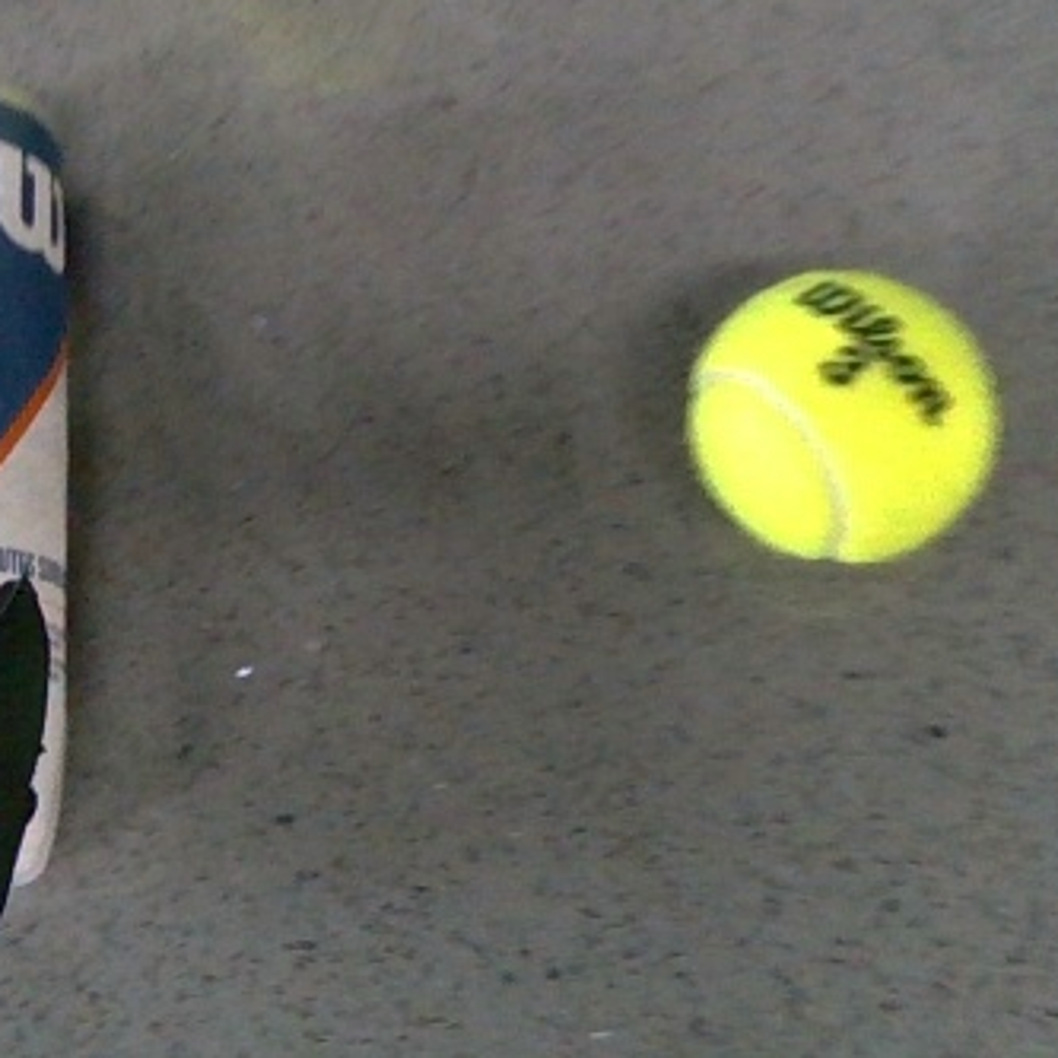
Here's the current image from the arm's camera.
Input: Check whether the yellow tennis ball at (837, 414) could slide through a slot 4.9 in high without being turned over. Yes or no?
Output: yes
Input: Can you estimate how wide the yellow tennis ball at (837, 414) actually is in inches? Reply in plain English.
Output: Around 2.6 in across.
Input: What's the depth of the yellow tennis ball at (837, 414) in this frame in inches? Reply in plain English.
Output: 10.5 in, roughly.
